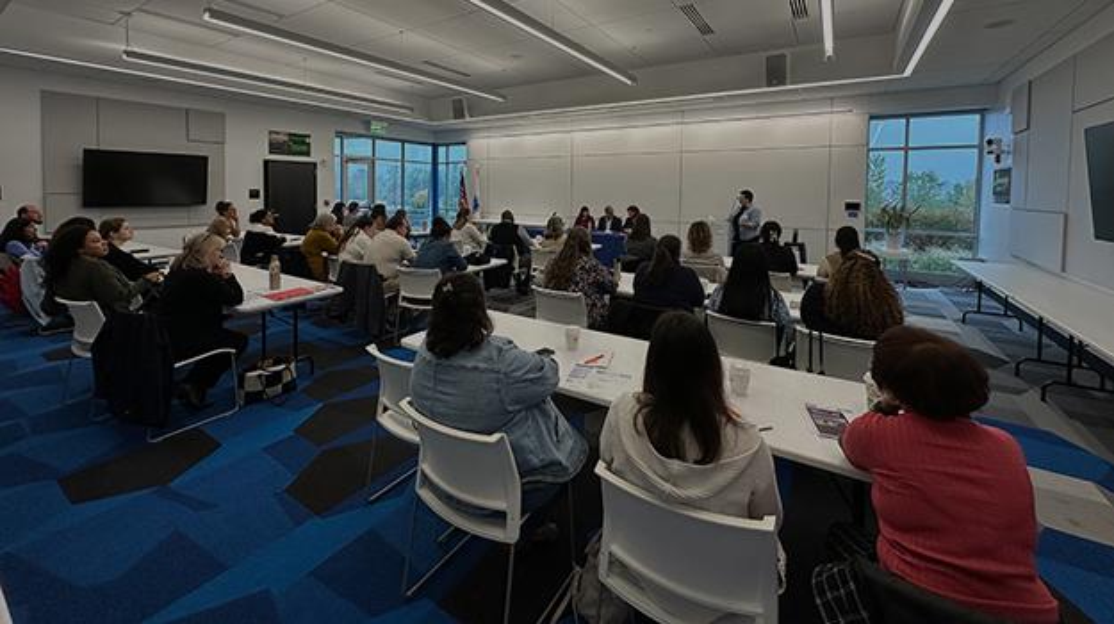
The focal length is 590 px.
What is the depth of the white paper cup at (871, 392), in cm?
198.0
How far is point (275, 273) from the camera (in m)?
4.648
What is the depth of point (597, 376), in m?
2.461
